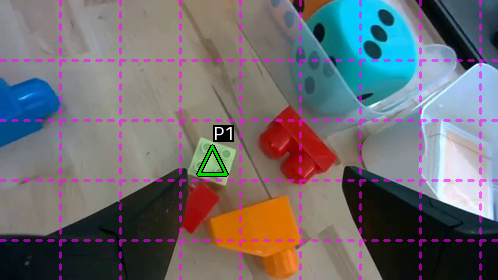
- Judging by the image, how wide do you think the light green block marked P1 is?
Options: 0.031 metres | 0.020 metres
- 0.031 metres
